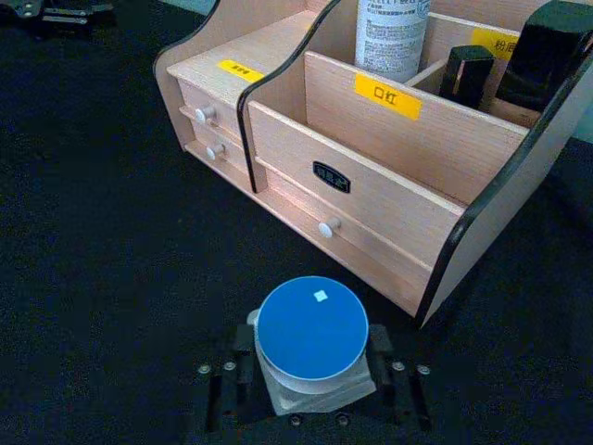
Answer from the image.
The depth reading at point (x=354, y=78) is 241 mm.
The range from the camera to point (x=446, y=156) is 224 mm.
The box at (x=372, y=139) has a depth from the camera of 262 mm.
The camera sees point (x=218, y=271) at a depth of 266 mm.
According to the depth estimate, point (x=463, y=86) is 212 mm from the camera.
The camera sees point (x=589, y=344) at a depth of 211 mm.
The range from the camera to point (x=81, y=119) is 421 mm.
